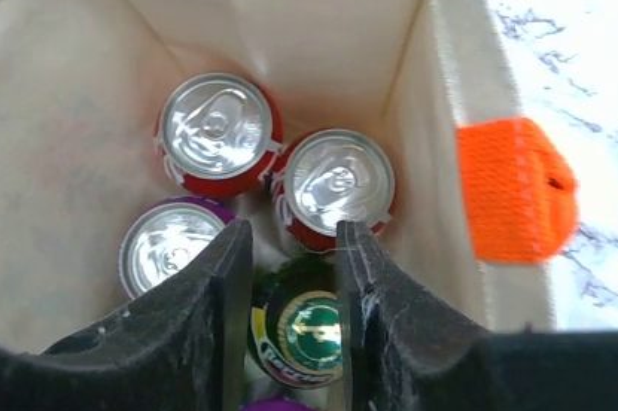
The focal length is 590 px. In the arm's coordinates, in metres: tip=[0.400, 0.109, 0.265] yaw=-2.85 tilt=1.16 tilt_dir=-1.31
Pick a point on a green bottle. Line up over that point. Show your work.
Green bottle: at (313, 322)
Spot straight below the gripper: (286, 272)
Offset right in the image ≈ 0.008 m
Offset up in the image ≈ -0.022 m
Image right, in the arm's axes = (cos(yaw), sin(yaw)) = (cos(-2.85), sin(-2.85)) = (-0.958, -0.287)
Image up, in the arm's axes = (-sin(yaw), cos(yaw)) = (0.287, -0.958)
Move = offset right × image right + offset up × image up = 0.008 × (-0.958, -0.287) + (-0.022) × (0.287, -0.958) = (-0.014, 0.019) m
Goal = tip + move = (0.400, 0.109) + (-0.014, 0.019) = (0.386, 0.128) m
Length of the move = √((-0.014)² + 0.019²) = 0.024 m
Lined up before moving (within 0.02 m)? 0.024 ≥ 0.02, so no
